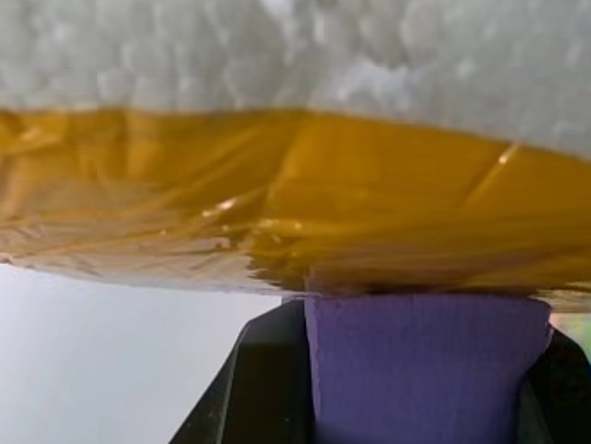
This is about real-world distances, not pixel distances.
Operator: What's the spatial distance between pixel [280, 428] and pixel [429, 430]? Reply in plain English.
Robot: Estimated: 17 mm.
Operator: Which is farther away in this picture, pixel [471, 310] or pixel [255, 36]? Reply in plain English.
Robot: I'd go with pixel [471, 310].
Operator: Find the depth of pixel [429, 430]. Reply in plain English.
Robot: It's roughly 71 mm from the lens.
Operator: Measure how far pixel [310, 390] and pixel [413, 427] are from each other. Reply in plain English.
Robot: Close to 11 mm.
